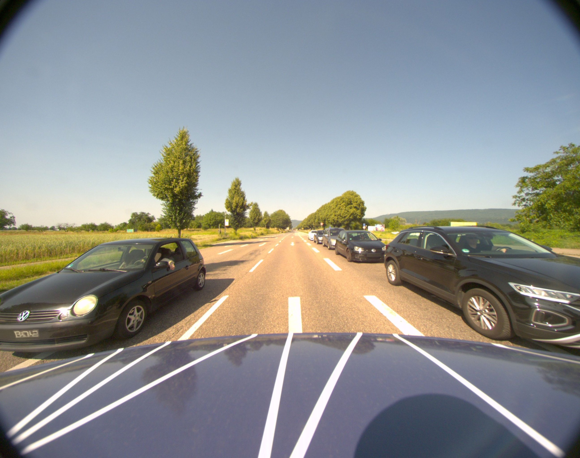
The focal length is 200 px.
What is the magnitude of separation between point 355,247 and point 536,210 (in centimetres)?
2755

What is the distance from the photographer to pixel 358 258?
864 cm

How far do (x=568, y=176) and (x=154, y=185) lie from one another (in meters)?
38.1

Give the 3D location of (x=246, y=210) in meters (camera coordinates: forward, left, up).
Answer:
(39.32, 8.59, 3.93)

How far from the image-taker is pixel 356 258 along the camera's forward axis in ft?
28.4

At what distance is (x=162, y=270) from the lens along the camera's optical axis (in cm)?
415

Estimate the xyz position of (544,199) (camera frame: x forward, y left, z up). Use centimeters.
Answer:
(2073, -2575, 324)

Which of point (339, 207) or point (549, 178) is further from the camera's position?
point (339, 207)

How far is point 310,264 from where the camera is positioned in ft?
31.4

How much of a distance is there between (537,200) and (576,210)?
4425mm

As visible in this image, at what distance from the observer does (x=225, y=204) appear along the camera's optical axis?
119 feet

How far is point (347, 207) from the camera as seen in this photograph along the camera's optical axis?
77051 millimetres

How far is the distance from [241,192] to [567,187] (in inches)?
1587

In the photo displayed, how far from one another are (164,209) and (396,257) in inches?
776

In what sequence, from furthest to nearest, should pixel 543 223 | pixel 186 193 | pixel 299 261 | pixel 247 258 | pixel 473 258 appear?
pixel 543 223 > pixel 186 193 > pixel 247 258 > pixel 299 261 > pixel 473 258

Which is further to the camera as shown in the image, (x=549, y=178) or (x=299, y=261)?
(x=549, y=178)

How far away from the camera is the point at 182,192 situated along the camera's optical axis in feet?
59.3

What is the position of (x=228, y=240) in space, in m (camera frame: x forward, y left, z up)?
(31.27, 9.58, -1.48)

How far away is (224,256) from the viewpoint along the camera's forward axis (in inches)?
510

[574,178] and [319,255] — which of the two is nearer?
[319,255]

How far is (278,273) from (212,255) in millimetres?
7807

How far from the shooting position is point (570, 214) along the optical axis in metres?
20.6

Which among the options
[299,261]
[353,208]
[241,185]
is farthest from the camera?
[353,208]
